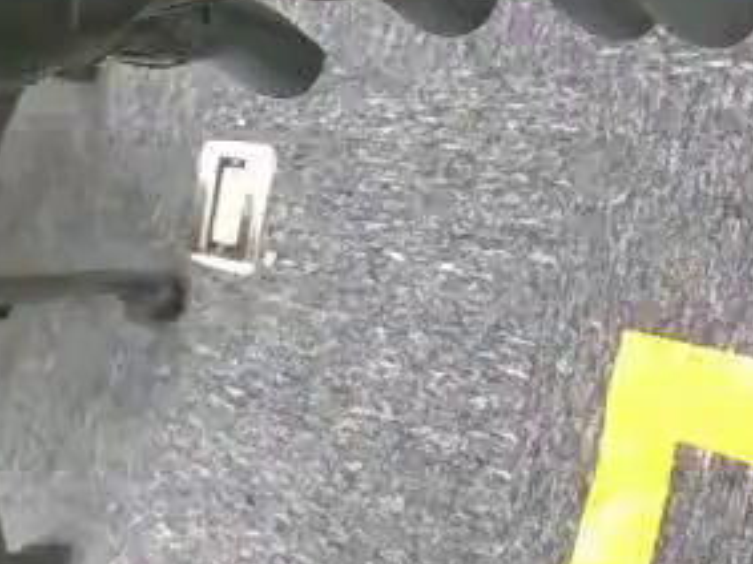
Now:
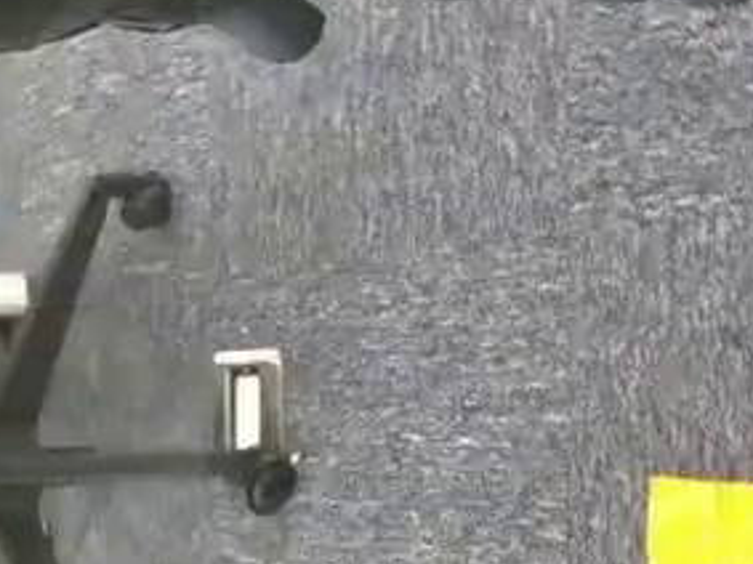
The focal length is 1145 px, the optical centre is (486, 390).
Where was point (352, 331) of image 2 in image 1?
[352, 140]
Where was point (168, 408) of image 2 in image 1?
[147, 193]
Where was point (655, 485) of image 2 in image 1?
[628, 339]
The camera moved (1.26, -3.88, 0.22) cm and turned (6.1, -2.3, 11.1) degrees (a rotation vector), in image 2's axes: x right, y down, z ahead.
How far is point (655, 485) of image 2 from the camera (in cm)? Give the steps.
In image 1: (628, 339)
Lens distortion: small
Corrected for the turn = (628, 339) rotated by (-6.1, 2.3, -11.1) degrees = (674, 429)
Shift in y = 429 − 485 = -56 px
Pixels from centre = 429 − 390 = 39 px
Depth = (focal length × move down − pixels from centre × move ahead) / shift = (1145 × (-3.88) − 39 × 0.22) / (-56) = (-4442.6 − 8.58) / (-56) = -4451.18 / (-56) = 79.5 cm
